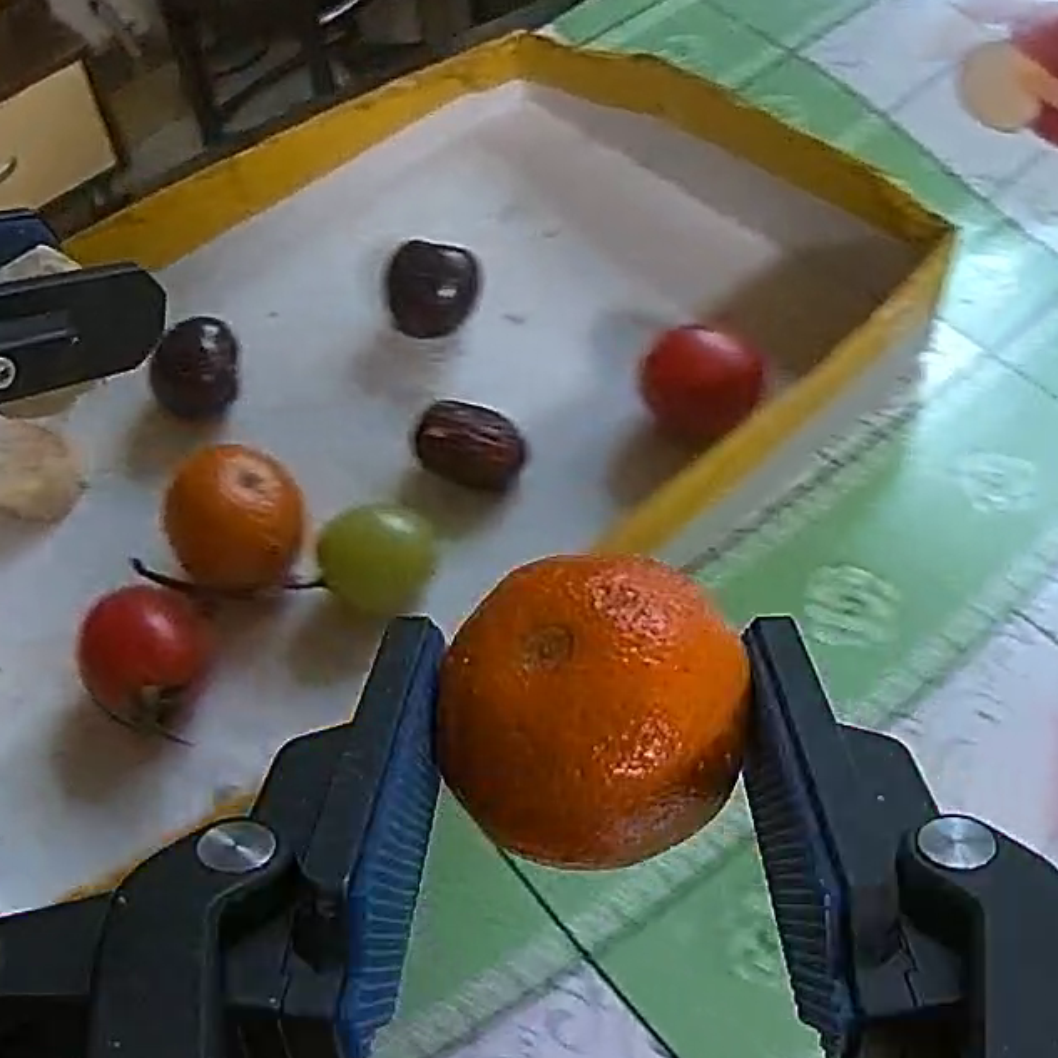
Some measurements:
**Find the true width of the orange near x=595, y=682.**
3.2 centimetres

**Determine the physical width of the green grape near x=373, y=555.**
2.8 centimetres

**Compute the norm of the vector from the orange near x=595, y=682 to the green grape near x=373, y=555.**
13.9 centimetres

